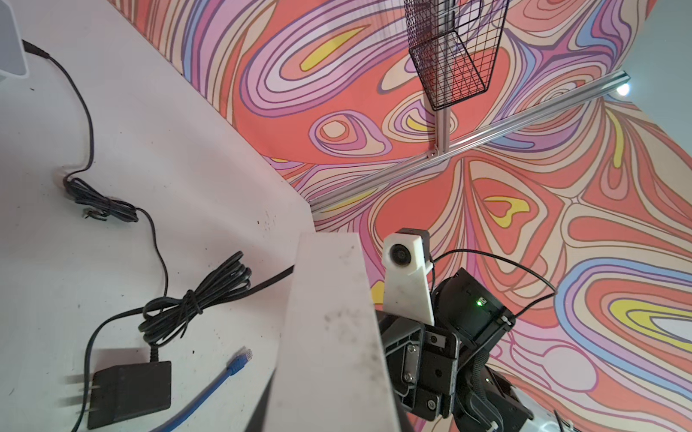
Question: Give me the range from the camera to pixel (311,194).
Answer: 94.6 cm

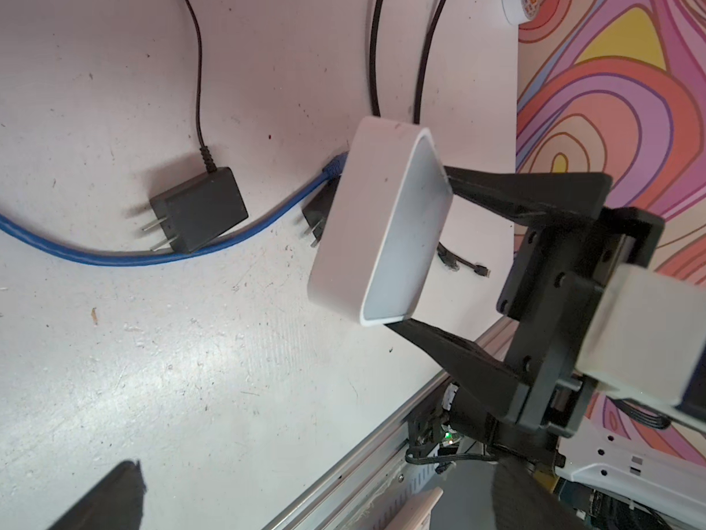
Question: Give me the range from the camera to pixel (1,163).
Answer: 17.4 cm

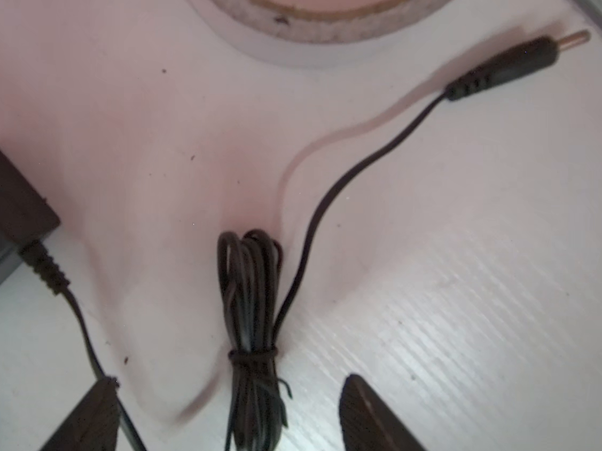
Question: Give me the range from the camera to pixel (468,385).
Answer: 13.0 cm

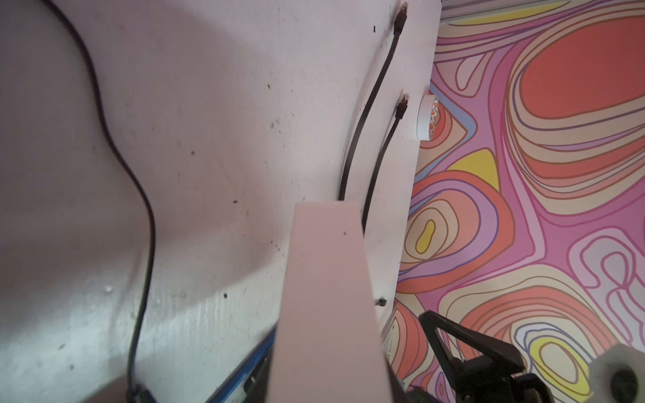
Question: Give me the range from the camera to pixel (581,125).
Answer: 44.1 cm

